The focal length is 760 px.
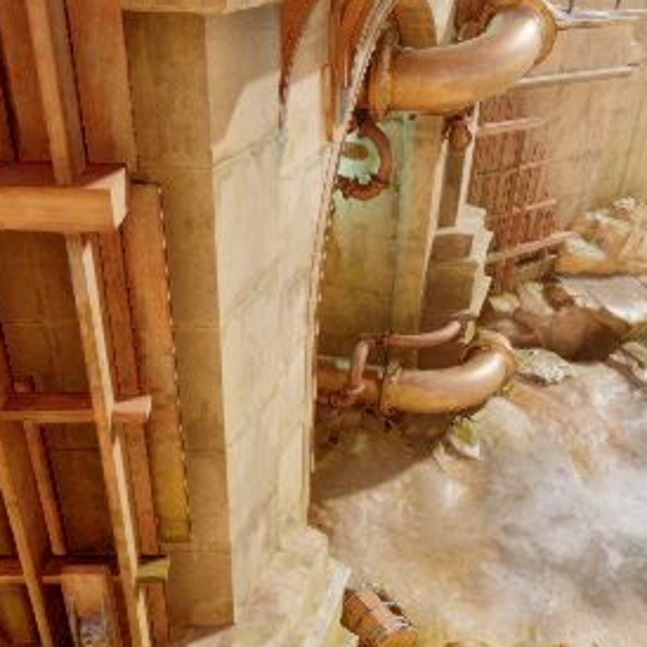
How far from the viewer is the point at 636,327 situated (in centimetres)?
1244

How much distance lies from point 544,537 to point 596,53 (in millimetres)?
7113

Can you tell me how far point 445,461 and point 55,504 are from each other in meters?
6.74

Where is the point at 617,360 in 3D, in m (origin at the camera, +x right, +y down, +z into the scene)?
(4.76, 0.67, 12.28)

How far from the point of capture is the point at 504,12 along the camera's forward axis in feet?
24.7

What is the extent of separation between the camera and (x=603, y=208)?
43.6 ft

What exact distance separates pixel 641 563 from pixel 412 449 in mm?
3067

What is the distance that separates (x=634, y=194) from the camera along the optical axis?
13806 millimetres

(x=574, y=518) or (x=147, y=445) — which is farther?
(x=574, y=518)

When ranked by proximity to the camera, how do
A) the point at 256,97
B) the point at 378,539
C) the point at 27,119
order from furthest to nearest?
1. the point at 378,539
2. the point at 256,97
3. the point at 27,119

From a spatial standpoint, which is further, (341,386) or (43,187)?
(341,386)

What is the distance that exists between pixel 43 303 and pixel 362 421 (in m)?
6.95

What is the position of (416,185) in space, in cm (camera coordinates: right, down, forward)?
(101, -142, 853)

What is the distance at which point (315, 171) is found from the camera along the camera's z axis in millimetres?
4615

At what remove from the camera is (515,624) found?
7143 mm

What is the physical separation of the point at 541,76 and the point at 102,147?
956 centimetres

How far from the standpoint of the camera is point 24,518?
3.08 m

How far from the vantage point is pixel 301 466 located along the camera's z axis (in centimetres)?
538

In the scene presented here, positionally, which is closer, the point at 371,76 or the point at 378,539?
the point at 371,76

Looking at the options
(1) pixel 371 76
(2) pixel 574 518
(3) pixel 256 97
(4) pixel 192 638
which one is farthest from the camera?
(2) pixel 574 518

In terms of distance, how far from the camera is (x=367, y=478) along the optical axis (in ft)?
29.3

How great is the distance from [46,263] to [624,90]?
11.6 metres

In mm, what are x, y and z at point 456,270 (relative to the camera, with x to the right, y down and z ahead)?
(1664, -586, 9630)
